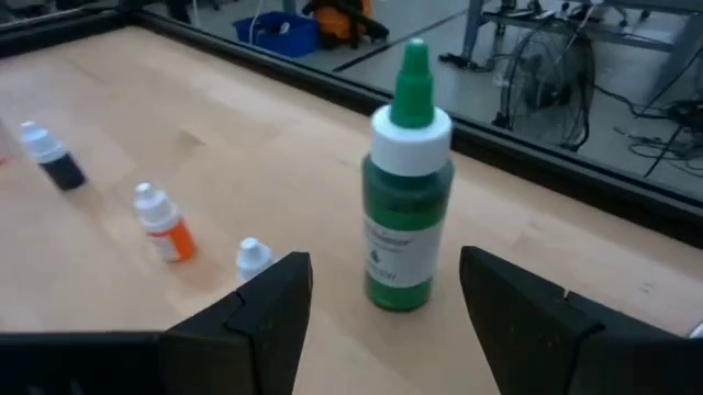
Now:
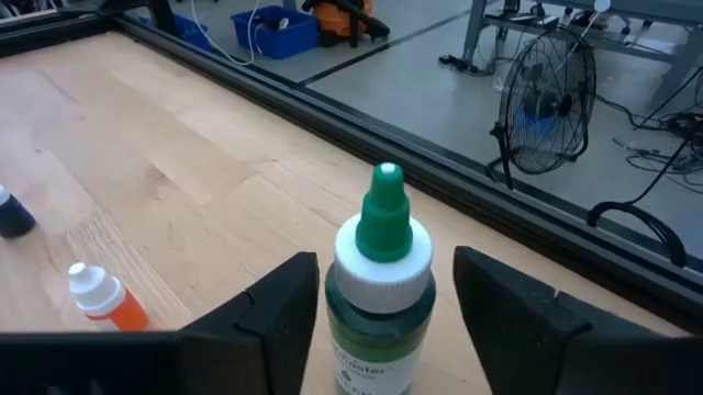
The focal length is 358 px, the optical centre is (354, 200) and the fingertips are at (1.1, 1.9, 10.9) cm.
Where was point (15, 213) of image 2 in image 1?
[73, 166]
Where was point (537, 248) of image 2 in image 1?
[550, 185]
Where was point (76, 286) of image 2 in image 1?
[143, 202]
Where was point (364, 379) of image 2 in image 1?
[391, 254]
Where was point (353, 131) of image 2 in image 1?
[367, 93]
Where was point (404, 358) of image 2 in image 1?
[426, 229]
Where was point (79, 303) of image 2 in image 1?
[144, 219]
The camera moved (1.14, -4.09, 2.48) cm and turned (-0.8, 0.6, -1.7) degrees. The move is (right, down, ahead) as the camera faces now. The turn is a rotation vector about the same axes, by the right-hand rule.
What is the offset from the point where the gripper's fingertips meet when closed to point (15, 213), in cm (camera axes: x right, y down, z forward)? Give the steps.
Same point in image 1: (73, 166)
Lens distortion: small
Corrected for the turn = (73, 166) rotated by (0.8, -0.6, 1.7) degrees = (68, 152)
Shift in y = 152 - 213 = -61 px
Pixels from centre = 152 - 200 = -48 px
Depth = (focal length * move down - pixels from centre * move ahead) / shift = (358 * (-4.09) - (-48) * 2.48) / (-61) = (-1464.22 - (-119.04)) / (-61) = -1345.18 / (-61) = 22.1 cm
Right of the camera: about -21.2 cm
Down from the camera: about 0.8 cm
From the fingertips = (right, down, depth) - fingertips = (-21.2, 0.8, 22.1) - (1.1, 1.9, 10.9) = (-22.3, -1.1, 11.2) cm
Would the fingertips close on that exact spot? no
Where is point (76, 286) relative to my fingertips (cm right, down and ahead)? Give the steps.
Same point in image 1: (143, 202)
Lens distortion: small
Corrected for the turn = (143, 202) rotated by (0.8, -0.6, 1.7) degrees = (138, 191)
Shift in y = 191 - 286 = -95 px
Pixels from centre = 191 - 200 = -9 px
Depth = (focal length * move down - pixels from centre * move ahead) / shift = (358 * (-4.09) - (-9) * 2.48) / (-95) = (-1464.22 - (-22.32)) / (-95) = -1441.9 / (-95) = 15.2 cm
Right of the camera: about -12.0 cm
Down from the camera: about 3.7 cm
From the fingertips = (right, down, depth) - fingertips = (-12.0, 3.7, 15.2) - (1.1, 1.9, 10.9) = (-13.1, 1.8, 4.3) cm
Would the fingertips close on that exact spot? no
